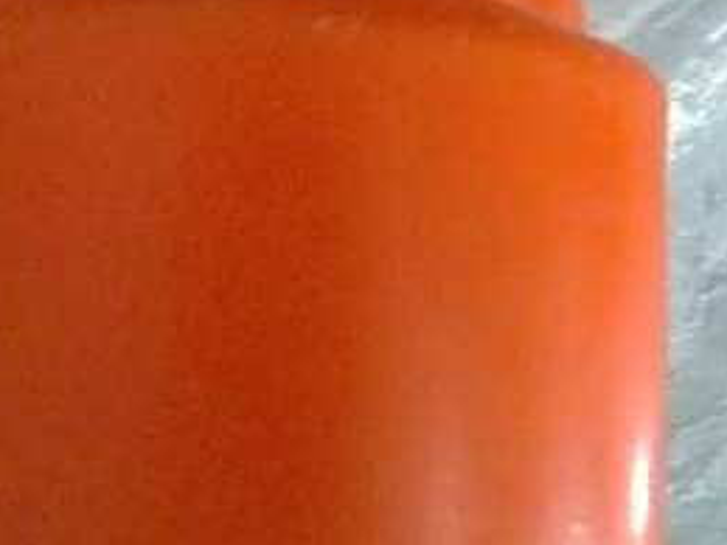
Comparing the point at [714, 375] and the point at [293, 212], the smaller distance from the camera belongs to the point at [293, 212].
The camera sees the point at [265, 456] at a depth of 2.2 in.
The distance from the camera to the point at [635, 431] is 2.6 in.
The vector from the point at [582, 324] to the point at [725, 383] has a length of 3.5 in.
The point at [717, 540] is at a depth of 5.9 in.
